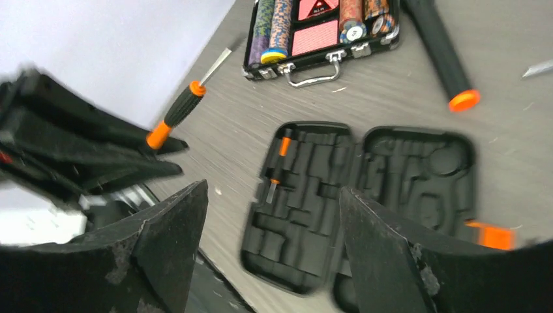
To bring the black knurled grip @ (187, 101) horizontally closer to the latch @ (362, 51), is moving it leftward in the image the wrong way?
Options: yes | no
yes
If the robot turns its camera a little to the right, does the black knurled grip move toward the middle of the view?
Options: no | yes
no
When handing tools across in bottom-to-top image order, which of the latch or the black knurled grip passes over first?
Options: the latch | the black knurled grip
the black knurled grip
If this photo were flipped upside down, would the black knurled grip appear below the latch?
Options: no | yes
no
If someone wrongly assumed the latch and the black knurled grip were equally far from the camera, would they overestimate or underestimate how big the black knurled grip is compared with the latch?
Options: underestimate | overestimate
overestimate
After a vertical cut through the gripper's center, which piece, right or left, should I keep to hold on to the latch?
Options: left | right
right
